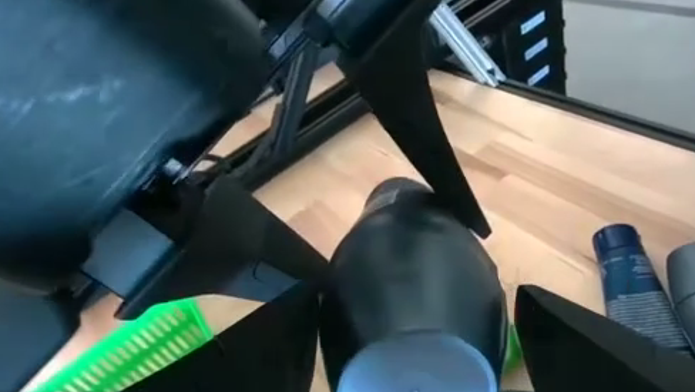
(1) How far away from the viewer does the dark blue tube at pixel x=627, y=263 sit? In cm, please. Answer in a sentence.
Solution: The camera depth at the dark blue tube at pixel x=627, y=263 is 28.0 centimetres.
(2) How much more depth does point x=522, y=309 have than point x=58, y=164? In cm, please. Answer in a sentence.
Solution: In this image, point x=522, y=309 is behind point x=58, y=164 by roughly 3.6 centimetres.
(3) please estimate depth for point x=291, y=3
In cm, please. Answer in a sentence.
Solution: In camera coordinates, point x=291, y=3 has a depth of 11.8 centimetres.
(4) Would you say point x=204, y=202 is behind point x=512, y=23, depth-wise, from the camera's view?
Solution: no
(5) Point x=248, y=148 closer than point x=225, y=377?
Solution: no
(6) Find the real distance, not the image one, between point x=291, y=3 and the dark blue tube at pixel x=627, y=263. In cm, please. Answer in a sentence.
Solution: A string stretched from point x=291, y=3 to the dark blue tube at pixel x=627, y=263 would measure 26.7 centimetres.
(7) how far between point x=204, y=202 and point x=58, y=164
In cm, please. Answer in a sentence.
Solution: The actual distance between point x=204, y=202 and point x=58, y=164 is close to 8.2 centimetres.
